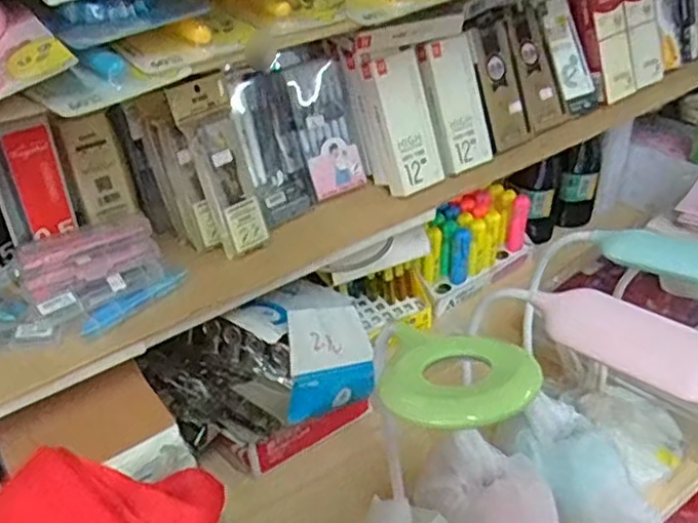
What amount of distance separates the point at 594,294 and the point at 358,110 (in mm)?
396

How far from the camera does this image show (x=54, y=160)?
65.3 cm

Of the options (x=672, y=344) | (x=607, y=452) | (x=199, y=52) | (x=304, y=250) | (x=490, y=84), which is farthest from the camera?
(x=490, y=84)

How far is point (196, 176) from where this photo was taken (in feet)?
2.225

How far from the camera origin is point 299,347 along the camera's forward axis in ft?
2.317

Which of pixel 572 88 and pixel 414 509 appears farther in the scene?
pixel 572 88

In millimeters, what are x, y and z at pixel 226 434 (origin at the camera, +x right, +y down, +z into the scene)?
(-128, 180, 731)

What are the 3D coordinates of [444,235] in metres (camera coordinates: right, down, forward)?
(0.131, -0.036, 0.972)

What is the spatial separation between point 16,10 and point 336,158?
0.362 m

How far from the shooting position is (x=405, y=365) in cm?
39.2

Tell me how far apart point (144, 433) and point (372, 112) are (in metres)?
0.411

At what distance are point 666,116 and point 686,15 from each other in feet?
0.520

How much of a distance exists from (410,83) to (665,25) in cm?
52.3

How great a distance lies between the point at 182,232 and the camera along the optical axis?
0.713 metres

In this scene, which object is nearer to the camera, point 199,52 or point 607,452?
point 199,52

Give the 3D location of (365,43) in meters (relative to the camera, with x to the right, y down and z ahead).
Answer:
(0.018, -0.232, 0.753)

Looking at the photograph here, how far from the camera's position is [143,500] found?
1.152 ft

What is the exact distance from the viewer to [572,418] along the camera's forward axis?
69.3cm

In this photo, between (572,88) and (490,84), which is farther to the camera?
(572,88)

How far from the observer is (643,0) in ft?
3.381

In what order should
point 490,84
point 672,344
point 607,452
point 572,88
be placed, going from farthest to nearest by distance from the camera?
1. point 572,88
2. point 490,84
3. point 607,452
4. point 672,344

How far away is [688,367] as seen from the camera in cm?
43.5

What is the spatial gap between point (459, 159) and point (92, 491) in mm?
593
